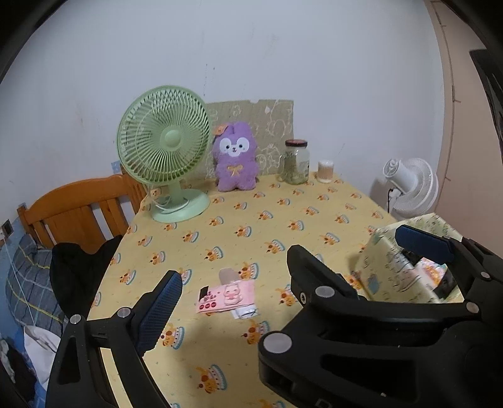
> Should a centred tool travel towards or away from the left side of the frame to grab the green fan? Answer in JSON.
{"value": "towards"}
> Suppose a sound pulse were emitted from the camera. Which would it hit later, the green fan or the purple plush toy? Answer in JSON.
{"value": "the purple plush toy"}
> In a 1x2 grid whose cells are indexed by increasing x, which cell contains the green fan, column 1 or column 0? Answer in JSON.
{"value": "column 0"}
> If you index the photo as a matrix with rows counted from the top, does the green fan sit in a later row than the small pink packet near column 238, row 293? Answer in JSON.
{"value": "no"}
